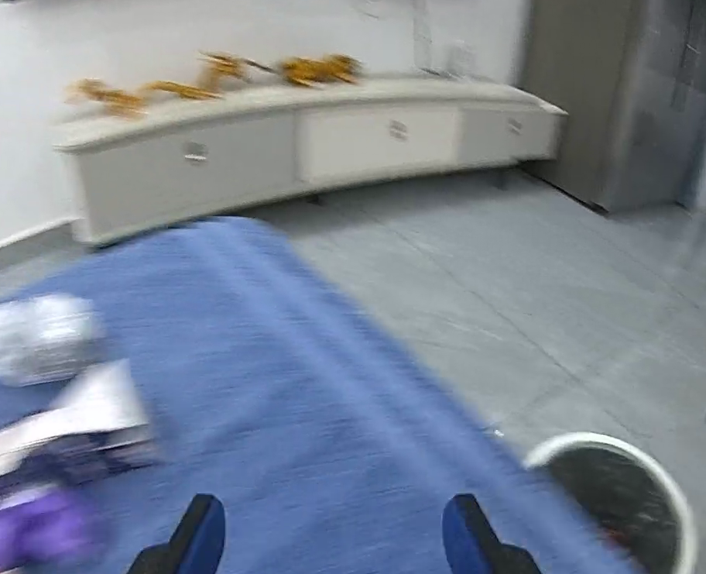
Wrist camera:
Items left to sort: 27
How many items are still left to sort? There are 27 items left to sort.
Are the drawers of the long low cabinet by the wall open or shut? The cabinet's drawers are shut.
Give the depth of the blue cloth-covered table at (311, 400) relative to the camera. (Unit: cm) Approximately 28.0 cm
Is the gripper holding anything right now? No, there is nothing between the gripper's fingers.
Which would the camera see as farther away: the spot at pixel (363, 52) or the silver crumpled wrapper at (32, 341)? The spot at pixel (363, 52)
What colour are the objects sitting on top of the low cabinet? Orange-yellow
